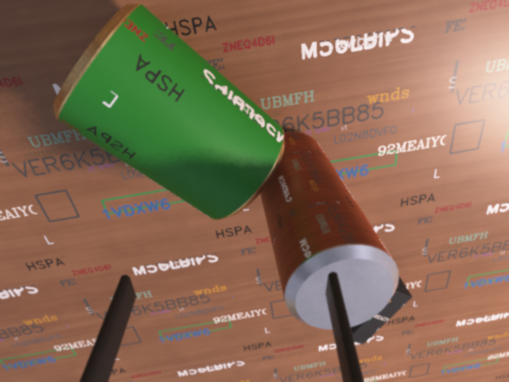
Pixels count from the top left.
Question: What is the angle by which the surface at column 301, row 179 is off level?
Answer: 90°.

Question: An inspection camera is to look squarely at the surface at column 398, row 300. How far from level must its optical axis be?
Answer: 90°.

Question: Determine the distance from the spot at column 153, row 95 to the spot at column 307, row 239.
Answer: 10 centimetres.

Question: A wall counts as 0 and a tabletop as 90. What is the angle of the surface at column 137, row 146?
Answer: 72°.

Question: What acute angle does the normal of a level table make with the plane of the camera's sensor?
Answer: 58°.

